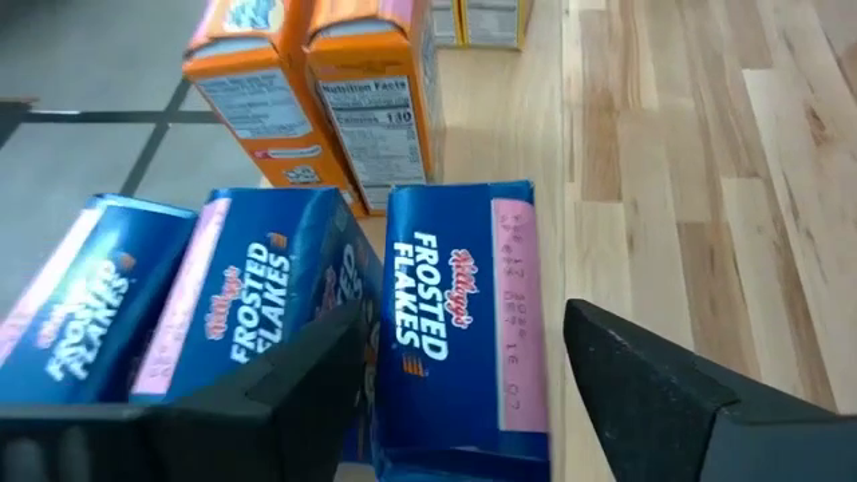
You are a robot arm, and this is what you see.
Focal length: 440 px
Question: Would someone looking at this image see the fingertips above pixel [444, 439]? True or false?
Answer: true

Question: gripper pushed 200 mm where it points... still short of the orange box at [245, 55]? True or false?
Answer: false

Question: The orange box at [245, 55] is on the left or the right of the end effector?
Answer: left

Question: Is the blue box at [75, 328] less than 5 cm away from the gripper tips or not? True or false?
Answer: false

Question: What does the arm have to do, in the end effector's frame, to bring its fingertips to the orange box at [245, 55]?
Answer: 80 mm to the left, 67 mm up and 79 mm forward

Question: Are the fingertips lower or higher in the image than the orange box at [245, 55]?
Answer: lower

